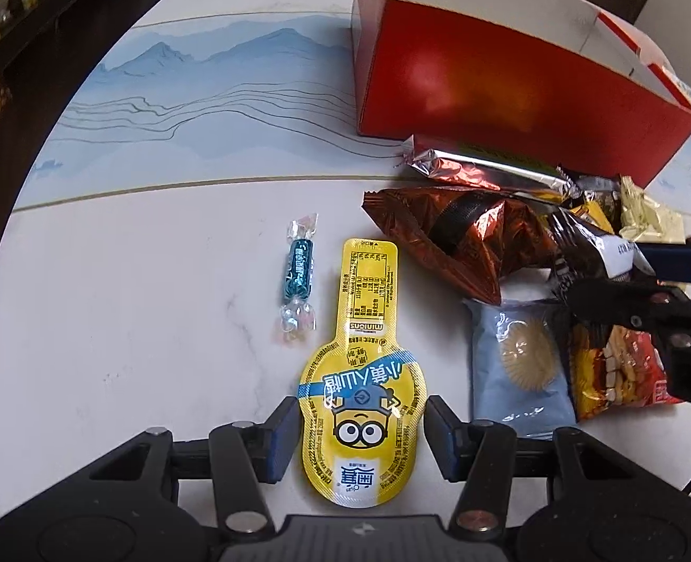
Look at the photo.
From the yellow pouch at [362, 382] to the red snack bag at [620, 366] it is 140 millimeters.
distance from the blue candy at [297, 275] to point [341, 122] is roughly 140 millimeters
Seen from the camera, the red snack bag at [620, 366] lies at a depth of 169 millimeters.
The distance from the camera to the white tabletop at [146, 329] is 180 millimeters.
